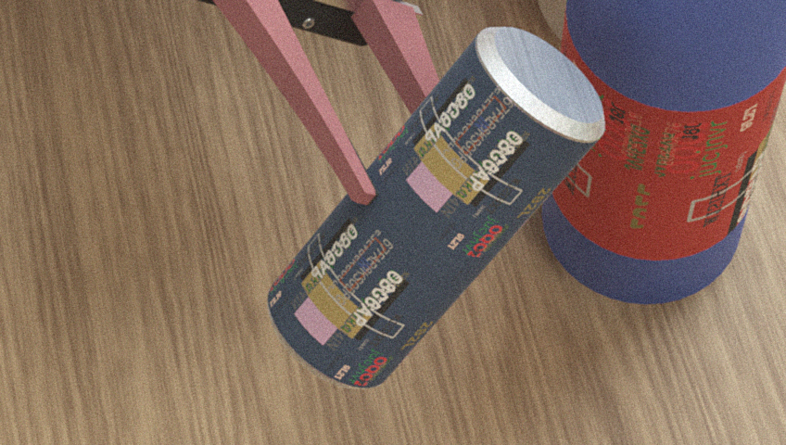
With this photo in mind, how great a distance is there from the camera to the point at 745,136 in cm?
82.0

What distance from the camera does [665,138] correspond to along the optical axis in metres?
0.807

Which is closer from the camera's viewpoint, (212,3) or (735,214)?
(212,3)

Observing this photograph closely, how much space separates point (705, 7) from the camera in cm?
73.2

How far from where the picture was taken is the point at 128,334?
91.8 cm

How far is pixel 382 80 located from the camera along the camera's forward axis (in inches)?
38.63

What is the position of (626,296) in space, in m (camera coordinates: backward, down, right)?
(-0.920, 0.032, 0.100)

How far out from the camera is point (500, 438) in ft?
2.933

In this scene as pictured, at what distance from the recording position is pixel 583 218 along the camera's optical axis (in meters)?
0.885

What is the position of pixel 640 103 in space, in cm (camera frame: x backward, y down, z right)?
(-79.2, -4.4, 9.1)

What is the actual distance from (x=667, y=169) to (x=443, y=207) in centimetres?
14.9

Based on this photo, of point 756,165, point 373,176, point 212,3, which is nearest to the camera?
point 373,176

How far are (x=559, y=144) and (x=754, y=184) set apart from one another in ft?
0.694

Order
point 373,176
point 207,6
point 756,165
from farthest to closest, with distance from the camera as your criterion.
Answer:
1. point 207,6
2. point 756,165
3. point 373,176

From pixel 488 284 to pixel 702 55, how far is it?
0.204 metres

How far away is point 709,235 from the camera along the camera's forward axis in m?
0.882

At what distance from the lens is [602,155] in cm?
83.5

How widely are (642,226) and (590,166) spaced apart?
37 mm

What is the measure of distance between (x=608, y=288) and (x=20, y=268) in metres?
0.255

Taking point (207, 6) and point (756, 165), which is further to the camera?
point (207, 6)

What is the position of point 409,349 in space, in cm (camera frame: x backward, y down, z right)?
(-75.1, 4.5, 0.6)

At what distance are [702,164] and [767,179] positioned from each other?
0.458 ft
